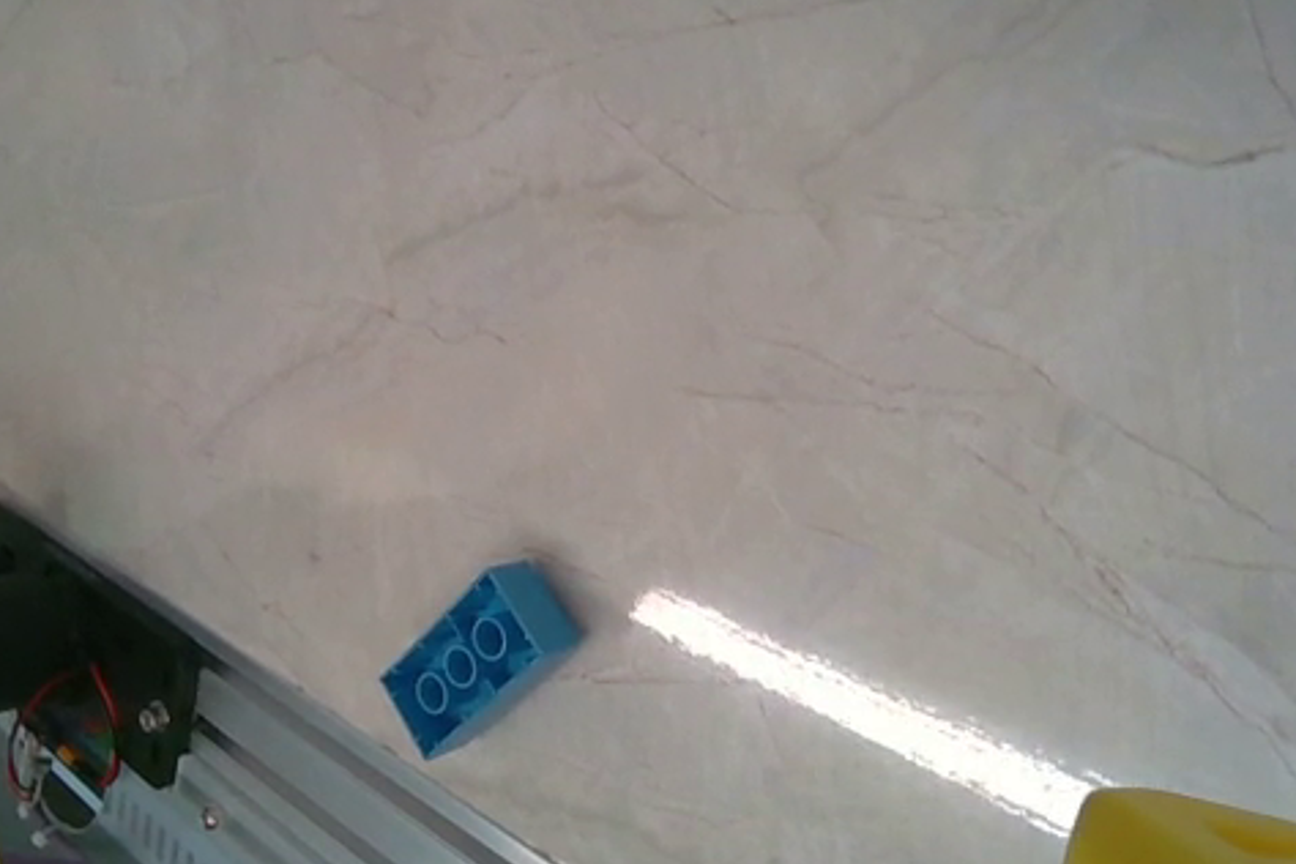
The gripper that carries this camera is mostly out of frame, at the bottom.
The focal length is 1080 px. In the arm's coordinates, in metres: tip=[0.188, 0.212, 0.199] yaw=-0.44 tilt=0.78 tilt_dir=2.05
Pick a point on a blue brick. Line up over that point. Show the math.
Blue brick: pixel (496, 646)
Where the gripper would land: (1043, 582)
Gap right in the picture ≈ -0.151 m
Gap up in the picture ≈ -0.030 m
Picture right, in the arm's axes = (cos(yaw), sin(yaw)) = (cos(-0.44), sin(-0.44)) = (0.905, -0.426)
Picture up, in the arm's axes = (-sin(yaw), cos(yaw)) = (0.426, 0.905)
Move = gap right × picture right + gap up × picture up = -0.151 × (0.905, -0.426) + (-0.030) × (0.426, 0.905) = (-0.149, 0.037) m
Goal = tip + move = (0.188, 0.212) + (-0.149, 0.037) = (0.039, 0.249) m
Distance to move = √((-0.149)² + 0.037²) = 0.154 m
Lined up already (within 0.02 m)? 0.154 ≥ 0.02, so no
